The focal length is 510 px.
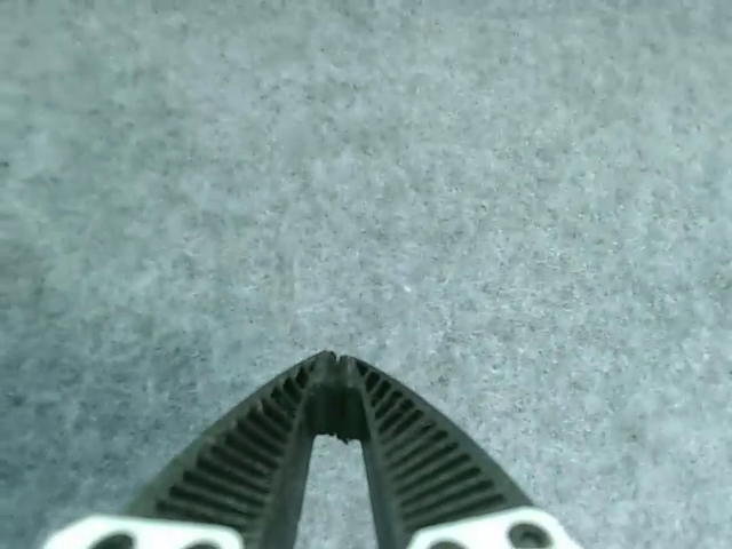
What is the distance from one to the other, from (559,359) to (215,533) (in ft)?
0.466

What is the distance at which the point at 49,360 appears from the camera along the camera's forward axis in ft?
0.473

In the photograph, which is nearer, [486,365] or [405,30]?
[486,365]

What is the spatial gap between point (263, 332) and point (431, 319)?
0.057 m

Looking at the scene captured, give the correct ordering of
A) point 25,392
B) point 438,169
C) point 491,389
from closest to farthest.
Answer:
point 25,392 < point 491,389 < point 438,169

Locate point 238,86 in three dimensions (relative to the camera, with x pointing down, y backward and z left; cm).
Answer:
(-6.9, -18.8, 5.1)

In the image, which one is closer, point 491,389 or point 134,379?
point 134,379

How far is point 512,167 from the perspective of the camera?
20.9 cm

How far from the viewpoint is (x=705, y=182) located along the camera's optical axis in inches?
9.24

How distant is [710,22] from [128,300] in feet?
1.042

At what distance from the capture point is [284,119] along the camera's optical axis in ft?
0.618

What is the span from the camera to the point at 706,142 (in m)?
0.244

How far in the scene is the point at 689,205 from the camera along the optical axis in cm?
22.7

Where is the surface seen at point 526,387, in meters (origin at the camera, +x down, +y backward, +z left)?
(0.039, -0.179, -0.051)

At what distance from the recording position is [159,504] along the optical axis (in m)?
0.080

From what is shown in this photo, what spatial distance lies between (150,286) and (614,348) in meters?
0.164

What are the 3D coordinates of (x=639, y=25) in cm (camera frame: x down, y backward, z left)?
(-12.6, -26.0, -13.1)

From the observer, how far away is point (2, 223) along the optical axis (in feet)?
0.500

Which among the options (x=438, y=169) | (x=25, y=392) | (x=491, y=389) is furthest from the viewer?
(x=438, y=169)

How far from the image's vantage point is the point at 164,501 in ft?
0.264

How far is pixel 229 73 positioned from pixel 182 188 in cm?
5.0

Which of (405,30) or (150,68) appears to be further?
(405,30)
